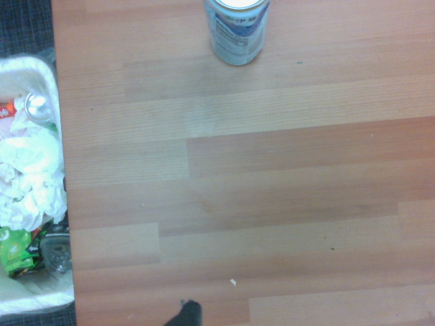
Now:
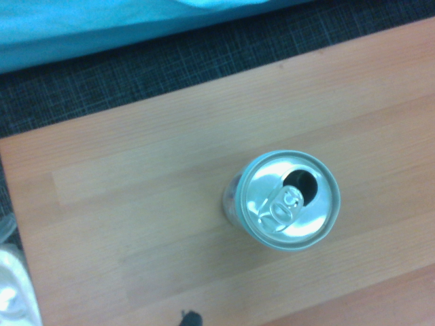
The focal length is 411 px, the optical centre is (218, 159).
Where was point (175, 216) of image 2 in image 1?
[168, 54]
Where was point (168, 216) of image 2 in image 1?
[162, 53]
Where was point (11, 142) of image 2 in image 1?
out of view
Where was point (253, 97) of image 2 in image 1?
out of view
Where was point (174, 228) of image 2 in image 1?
[165, 63]
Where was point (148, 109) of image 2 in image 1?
out of view
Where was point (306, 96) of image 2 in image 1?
out of view
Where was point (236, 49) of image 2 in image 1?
out of view
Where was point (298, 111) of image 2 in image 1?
out of view
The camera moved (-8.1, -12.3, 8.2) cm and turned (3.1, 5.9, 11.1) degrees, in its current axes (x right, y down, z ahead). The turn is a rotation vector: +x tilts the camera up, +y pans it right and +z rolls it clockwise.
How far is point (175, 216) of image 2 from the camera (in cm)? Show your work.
In image 1: (168, 54)
Lens distortion: small
With the camera's turn undone = (168, 54) rotated by (-3.1, -5.9, -11.1) degrees = (108, 91)
Shift in y = 91 - 216 = -125 px
Pixels from centre = 91 - 159 = -68 px
Depth = (focal length · move down - pixels from centre · move ahead) / shift = (411 · (-12.3) - (-68) · 8.2) / (-125) = (-5055.3 - (-557.6)) / (-125) = -4497.7 / (-125) = 36.0 cm
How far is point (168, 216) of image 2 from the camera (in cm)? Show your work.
In image 1: (162, 53)
Lens distortion: small
With the camera's turn undone = (162, 53) rotated by (-3.1, -5.9, -11.1) degrees = (102, 91)
Shift in y = 91 - 216 = -125 px
Pixels from centre = 91 - 159 = -68 px
Depth = (focal length · move down - pixels from centre · move ahead) / shift = (411 · (-12.3) - (-68) · 8.2) / (-125) = (-5055.3 - (-557.6)) / (-125) = -4497.7 / (-125) = 36.0 cm
